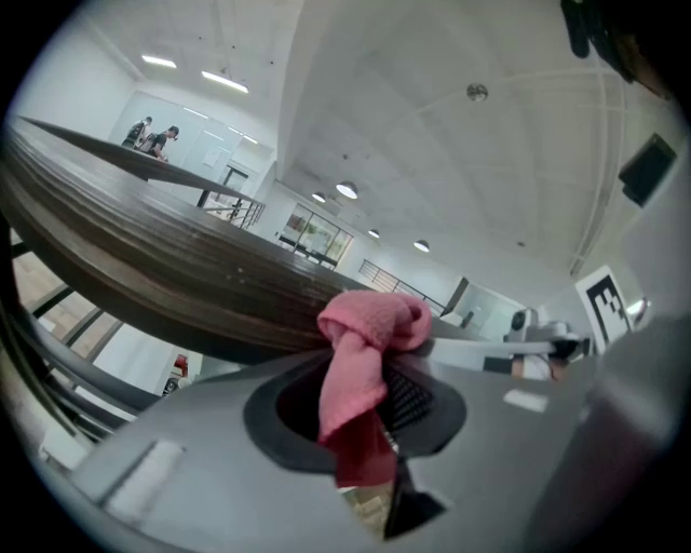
How far is pixel 436,234 from me, looking through this camera (feet)? Answer: Approx. 18.5 ft
Looking at this photo, would you say pixel 395,184 is nearer to the camera than pixel 272,143? (yes/no) Answer: No
Depth of pixel 431,172 from the viewer (feet)? Answer: Approx. 10.7 ft
Pixel 344,127 closer than 22 ft to the lens? (yes/no) Answer: Yes
Is pixel 496,272 out past 30 ft from the camera? (yes/no) Answer: No
Need depth of pixel 349,269 from the camera. Give it in feet. Answer: Approx. 28.8 ft
